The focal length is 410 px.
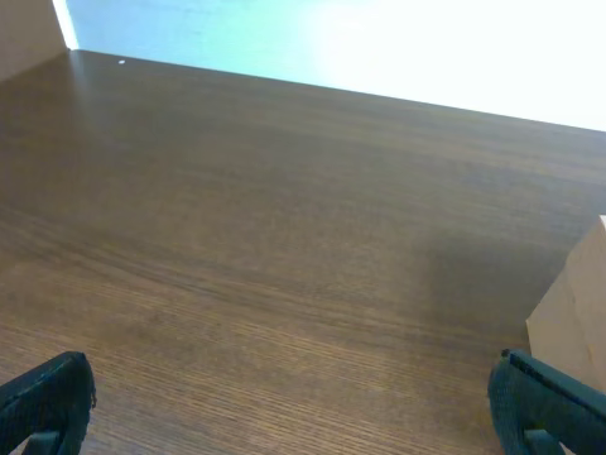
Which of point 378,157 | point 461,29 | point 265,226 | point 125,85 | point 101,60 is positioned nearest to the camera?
point 265,226

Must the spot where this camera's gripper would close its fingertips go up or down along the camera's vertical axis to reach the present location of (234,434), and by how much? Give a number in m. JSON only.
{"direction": "down", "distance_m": 0.081}

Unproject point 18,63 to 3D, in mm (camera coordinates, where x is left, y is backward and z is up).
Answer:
(412, -583, 237)

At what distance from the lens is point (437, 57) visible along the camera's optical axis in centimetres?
54.4

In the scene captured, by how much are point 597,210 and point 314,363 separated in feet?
1.110

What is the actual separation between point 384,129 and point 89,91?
0.399 metres

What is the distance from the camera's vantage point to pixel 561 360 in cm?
23.4

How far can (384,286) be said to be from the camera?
31.5 centimetres

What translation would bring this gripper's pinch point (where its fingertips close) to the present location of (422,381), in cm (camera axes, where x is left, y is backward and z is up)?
(-7.7, -16.2, -6.3)

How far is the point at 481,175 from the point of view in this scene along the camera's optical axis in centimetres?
44.5

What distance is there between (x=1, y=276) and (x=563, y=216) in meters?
0.489

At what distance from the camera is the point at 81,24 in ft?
2.113

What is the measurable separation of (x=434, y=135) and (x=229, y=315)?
0.354 metres

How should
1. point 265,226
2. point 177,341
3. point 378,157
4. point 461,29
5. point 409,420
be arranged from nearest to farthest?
point 409,420 < point 177,341 < point 265,226 < point 378,157 < point 461,29

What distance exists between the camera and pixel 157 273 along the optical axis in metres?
0.312

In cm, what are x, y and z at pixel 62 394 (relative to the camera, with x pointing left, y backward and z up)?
(4.9, -8.3, -3.4)

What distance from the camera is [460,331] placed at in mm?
288

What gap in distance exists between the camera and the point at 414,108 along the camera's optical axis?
56.6cm

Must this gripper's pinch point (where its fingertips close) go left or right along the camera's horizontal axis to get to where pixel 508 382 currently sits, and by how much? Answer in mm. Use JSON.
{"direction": "right", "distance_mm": 47}

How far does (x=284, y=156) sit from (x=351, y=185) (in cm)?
8.6

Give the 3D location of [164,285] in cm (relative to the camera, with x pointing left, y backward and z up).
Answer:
(10.3, -30.4, -4.3)

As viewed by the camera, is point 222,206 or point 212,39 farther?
point 212,39

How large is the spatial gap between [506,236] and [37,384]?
1.233 feet

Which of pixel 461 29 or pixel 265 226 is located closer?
pixel 265 226

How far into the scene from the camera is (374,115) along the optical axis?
1.767 ft

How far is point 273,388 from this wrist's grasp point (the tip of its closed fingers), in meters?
0.166

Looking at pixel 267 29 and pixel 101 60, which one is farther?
pixel 101 60
